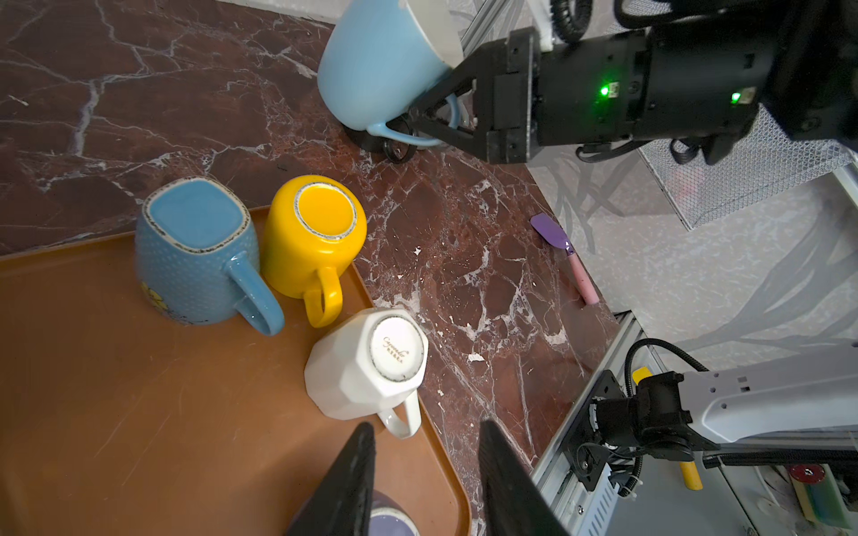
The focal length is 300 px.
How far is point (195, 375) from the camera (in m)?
0.243
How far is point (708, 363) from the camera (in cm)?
63.1
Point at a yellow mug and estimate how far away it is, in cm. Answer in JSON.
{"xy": [314, 237], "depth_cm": 23.6}
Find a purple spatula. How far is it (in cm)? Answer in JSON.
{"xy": [543, 222], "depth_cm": 62.5}
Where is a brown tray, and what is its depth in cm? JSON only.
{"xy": [165, 430], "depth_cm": 22.3}
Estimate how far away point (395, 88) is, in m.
0.226
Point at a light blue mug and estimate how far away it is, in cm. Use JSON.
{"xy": [195, 239], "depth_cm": 18.6}
